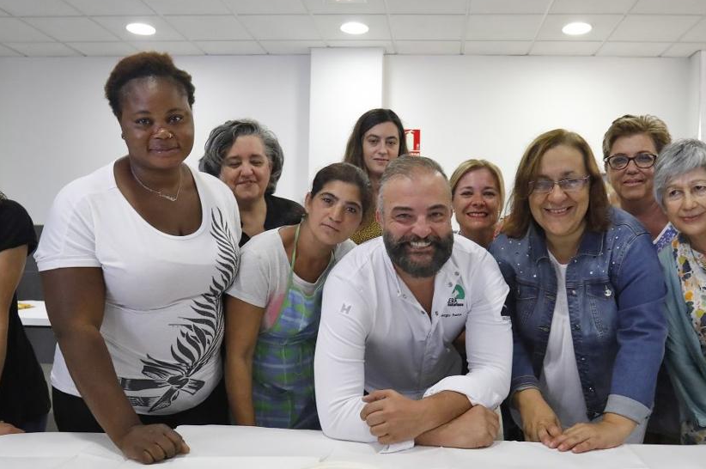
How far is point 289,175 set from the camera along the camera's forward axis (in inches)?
251

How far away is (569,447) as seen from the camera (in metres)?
1.50

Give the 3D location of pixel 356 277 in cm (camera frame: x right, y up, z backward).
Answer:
(1, -13, -177)

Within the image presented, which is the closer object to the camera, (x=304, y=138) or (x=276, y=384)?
(x=276, y=384)

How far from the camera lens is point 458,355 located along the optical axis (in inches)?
79.3

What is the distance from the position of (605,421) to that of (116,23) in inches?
208

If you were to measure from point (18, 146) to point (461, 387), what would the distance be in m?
6.58

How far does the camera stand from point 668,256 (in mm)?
1882

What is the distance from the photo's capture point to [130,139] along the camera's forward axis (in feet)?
5.68

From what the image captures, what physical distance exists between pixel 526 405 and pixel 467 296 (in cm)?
37

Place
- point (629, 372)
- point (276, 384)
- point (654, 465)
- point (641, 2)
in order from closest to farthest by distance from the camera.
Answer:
point (654, 465), point (629, 372), point (276, 384), point (641, 2)

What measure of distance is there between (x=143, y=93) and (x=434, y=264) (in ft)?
3.00

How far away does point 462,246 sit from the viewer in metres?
1.88

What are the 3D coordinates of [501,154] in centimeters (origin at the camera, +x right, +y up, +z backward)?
(151, 81, -609)

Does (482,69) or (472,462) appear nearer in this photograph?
(472,462)

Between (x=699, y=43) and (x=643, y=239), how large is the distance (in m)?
4.56

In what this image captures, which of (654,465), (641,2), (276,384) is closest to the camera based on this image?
(654,465)

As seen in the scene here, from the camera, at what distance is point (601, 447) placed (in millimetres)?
1509

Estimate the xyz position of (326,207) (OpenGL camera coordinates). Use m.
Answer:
(-0.08, 0.08, -1.97)

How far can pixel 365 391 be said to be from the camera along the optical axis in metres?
1.91

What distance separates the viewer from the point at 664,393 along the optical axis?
1961 millimetres

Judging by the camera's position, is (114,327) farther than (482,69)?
No

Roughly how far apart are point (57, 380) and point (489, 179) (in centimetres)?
175
